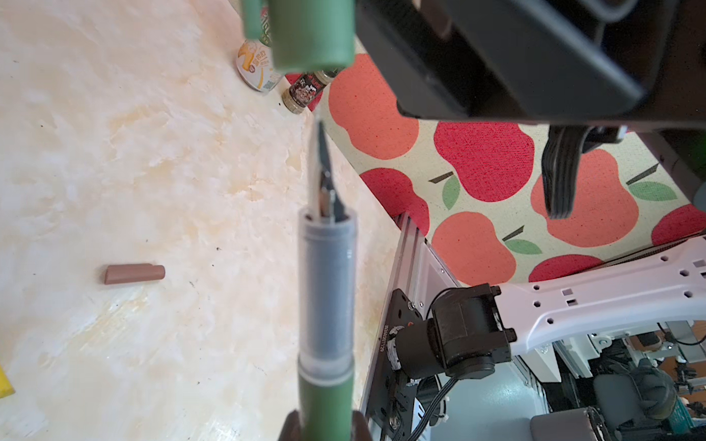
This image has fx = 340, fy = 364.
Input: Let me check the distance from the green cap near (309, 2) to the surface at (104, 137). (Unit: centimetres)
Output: 31.1 cm
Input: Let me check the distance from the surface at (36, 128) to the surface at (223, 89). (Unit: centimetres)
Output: 22.4 cm
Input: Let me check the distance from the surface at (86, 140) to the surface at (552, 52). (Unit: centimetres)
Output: 32.6 cm
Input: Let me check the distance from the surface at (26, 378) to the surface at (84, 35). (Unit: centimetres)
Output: 28.5 cm
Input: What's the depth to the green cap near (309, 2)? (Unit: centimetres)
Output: 4.7 cm
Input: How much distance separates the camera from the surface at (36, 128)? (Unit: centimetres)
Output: 23.8 cm
